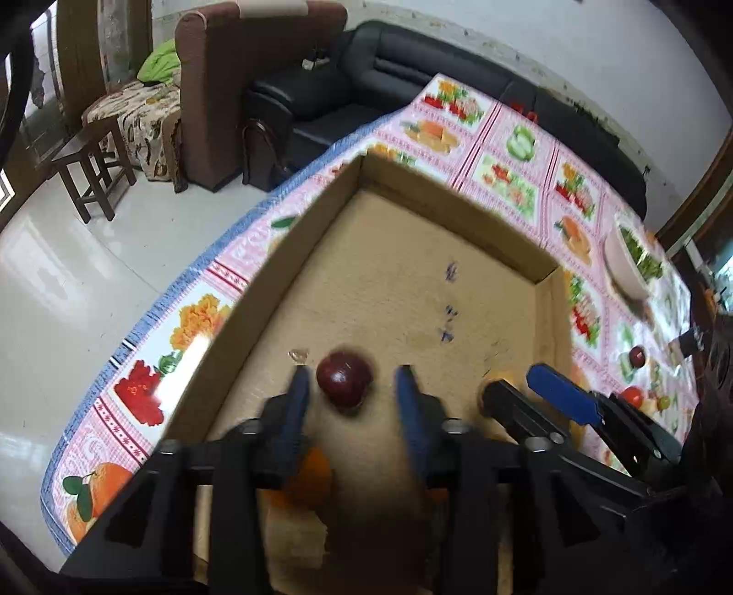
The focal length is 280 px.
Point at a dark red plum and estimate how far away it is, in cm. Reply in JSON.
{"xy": [345, 378], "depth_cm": 12.1}
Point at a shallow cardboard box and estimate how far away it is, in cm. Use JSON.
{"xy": [541, 275], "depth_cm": 21.8}
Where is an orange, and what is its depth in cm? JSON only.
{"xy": [312, 476], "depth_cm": 10.6}
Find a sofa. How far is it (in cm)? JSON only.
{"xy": [412, 60], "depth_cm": 95.9}
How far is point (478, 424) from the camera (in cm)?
15.2
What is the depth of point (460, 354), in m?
0.17
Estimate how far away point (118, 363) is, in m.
0.13
